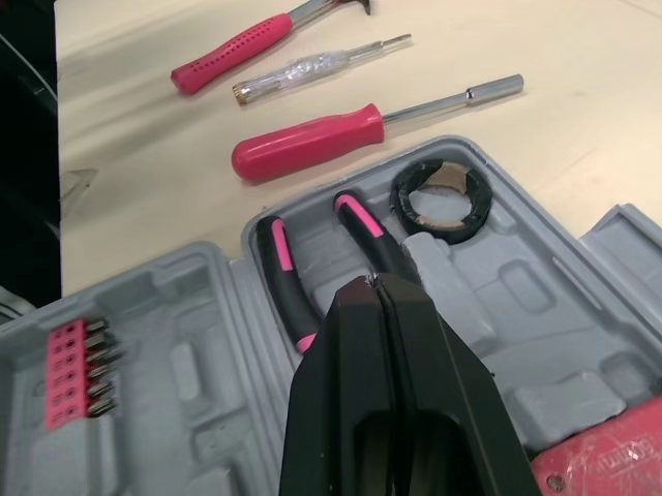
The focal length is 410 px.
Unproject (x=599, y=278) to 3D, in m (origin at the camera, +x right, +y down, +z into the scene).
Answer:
(0.105, 0.011, 0.157)

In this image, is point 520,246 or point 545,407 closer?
point 545,407

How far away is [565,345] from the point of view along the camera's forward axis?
150 millimetres

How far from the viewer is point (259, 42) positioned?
0.314m

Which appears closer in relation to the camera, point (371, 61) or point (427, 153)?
point (427, 153)

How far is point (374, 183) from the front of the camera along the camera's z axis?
20.4 cm

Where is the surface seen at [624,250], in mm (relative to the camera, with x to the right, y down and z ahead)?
(115, 0, 157)

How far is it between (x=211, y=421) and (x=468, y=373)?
120 millimetres

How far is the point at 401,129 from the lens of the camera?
0.253 meters

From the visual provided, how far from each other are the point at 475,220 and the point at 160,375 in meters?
0.153

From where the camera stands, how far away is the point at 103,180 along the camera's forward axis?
0.893 ft

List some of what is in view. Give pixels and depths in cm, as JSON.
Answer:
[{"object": "screwdriver", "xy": [310, 145], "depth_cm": 23.4}]

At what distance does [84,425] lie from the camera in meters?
0.147

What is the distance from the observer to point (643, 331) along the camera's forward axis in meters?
0.144

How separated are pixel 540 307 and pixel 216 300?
0.440ft

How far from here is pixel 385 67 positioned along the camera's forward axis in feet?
0.994

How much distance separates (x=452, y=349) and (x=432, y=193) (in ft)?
0.479

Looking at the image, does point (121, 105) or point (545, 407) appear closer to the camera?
point (545, 407)
